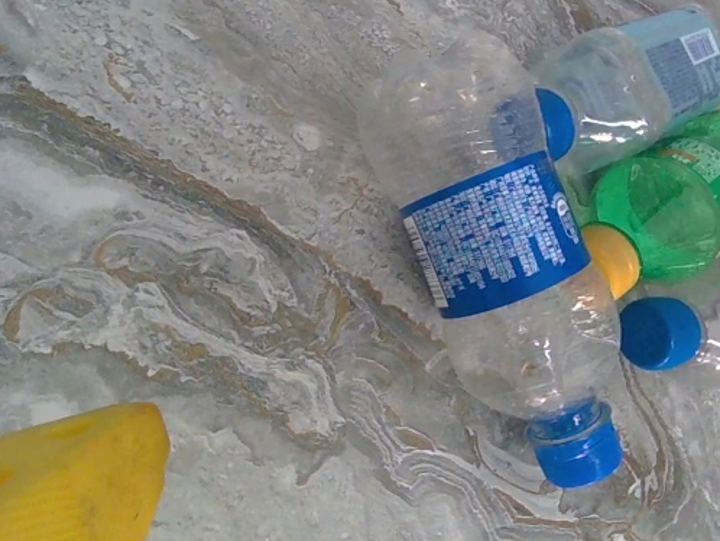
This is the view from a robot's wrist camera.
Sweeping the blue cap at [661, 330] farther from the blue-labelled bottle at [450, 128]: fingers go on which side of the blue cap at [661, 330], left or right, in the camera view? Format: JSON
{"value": "left"}
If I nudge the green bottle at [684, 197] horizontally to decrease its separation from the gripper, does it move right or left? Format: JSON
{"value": "left"}
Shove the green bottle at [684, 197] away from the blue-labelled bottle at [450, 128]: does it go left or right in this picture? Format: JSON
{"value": "right"}
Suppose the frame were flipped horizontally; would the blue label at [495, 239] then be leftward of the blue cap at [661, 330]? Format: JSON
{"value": "no"}
